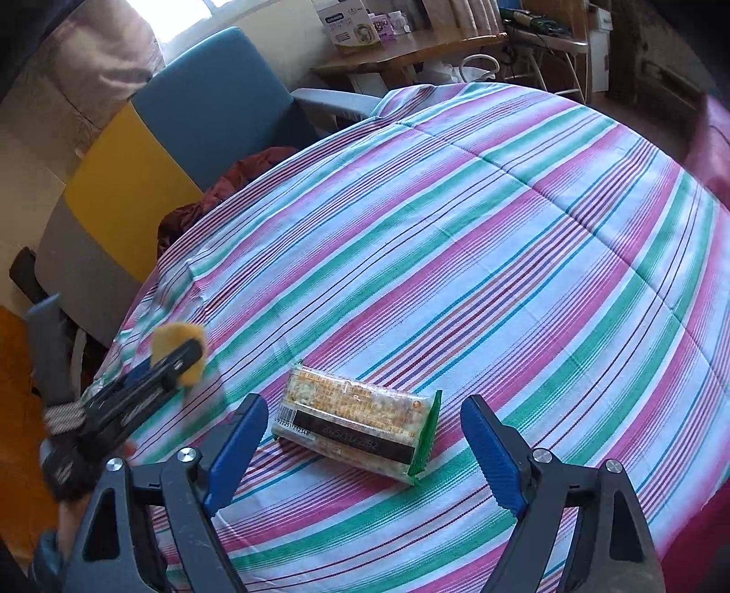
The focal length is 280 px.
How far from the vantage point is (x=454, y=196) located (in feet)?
0.721

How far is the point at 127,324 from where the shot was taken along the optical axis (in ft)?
1.116

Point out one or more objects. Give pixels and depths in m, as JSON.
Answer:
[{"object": "striped tablecloth", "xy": [479, 237], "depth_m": 0.193}, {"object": "snack packet", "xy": [358, 422], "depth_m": 0.149}]

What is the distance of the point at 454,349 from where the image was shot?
6.57 inches

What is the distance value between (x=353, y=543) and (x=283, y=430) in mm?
87

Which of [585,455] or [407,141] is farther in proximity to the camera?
[407,141]

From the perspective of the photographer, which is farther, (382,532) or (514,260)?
(514,260)

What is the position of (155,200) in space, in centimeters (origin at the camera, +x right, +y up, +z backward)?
(-60.8, 34.6, -59.7)

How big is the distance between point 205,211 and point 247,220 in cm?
14.9

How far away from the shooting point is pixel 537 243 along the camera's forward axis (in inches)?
6.84

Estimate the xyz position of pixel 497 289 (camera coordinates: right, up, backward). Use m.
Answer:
(0.089, 0.019, -0.173)

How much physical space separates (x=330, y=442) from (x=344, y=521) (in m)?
0.056

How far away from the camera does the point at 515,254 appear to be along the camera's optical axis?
6.98 inches

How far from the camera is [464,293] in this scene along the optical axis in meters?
0.180

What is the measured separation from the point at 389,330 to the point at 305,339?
0.218ft

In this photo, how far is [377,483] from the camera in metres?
0.147

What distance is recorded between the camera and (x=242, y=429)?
87 millimetres

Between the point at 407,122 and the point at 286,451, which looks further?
the point at 407,122
